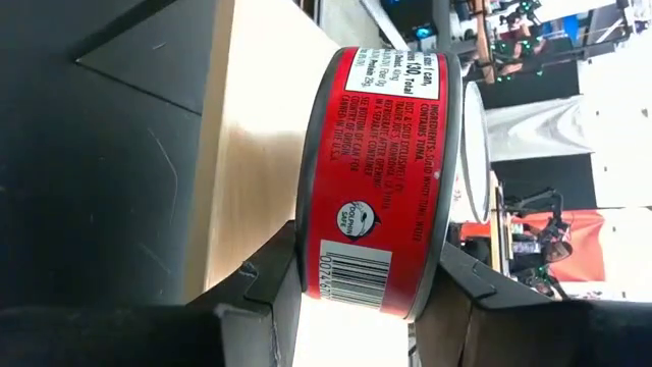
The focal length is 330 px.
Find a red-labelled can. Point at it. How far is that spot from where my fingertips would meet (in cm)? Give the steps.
Where the fingertips would meet: at (356, 237), depth ≈ 10.9 cm
Red-labelled can: at (377, 178), depth ≈ 7.3 cm
Forward = object depth − fingertip depth = 7.3 − 10.9 = -3.6 cm
Right of the fingertips ≈ 0.1 cm
Down from the fingertips ≈ -1.9 cm
Distance = √(forward² + right² + down²) = √((-3.6)² + 0.1² + (-1.9)²) = 4.1 cm
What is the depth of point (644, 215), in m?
3.383
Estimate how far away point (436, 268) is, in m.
0.075
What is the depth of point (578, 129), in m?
3.867
